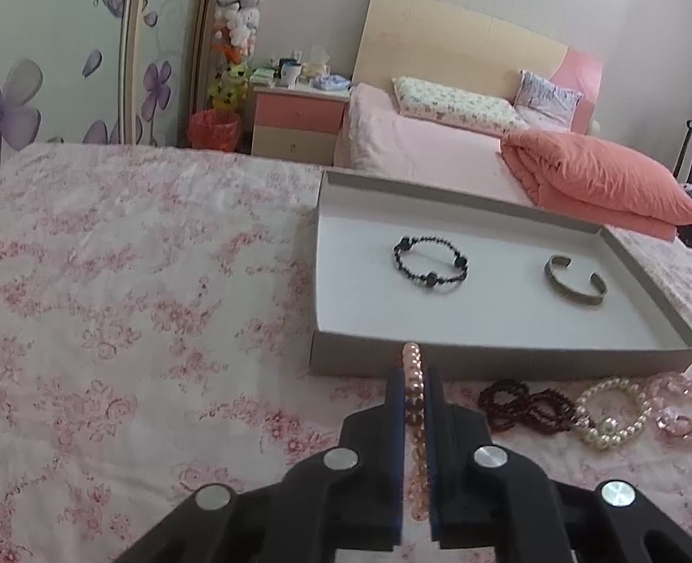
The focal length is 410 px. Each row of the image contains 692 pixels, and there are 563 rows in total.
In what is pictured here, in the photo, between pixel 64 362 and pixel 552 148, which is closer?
pixel 64 362

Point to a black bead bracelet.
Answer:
[430, 259]

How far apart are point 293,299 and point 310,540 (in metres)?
0.228

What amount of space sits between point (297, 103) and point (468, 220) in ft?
5.502

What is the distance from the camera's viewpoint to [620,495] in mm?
55

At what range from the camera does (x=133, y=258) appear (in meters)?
0.283

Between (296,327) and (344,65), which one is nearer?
(296,327)

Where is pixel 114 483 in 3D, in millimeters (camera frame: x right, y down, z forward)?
(-114, 93, 157)

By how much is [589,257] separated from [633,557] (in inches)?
17.03

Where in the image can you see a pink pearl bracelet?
(414, 360)

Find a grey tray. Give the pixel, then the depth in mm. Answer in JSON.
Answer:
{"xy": [483, 356], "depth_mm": 226}

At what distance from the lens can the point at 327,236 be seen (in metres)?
0.344

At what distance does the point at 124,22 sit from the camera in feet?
3.559

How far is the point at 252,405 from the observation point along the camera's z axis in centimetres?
20.9

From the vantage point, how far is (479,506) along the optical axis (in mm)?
65

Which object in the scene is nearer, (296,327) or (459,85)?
(296,327)

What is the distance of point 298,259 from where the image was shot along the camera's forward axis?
0.314 metres

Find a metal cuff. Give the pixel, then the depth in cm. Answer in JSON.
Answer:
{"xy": [577, 279], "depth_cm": 36.1}

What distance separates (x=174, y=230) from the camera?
1.048 ft

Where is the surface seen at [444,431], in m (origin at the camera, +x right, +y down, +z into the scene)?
(0.021, 0.033, 0.084)

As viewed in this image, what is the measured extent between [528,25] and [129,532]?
2.588 m
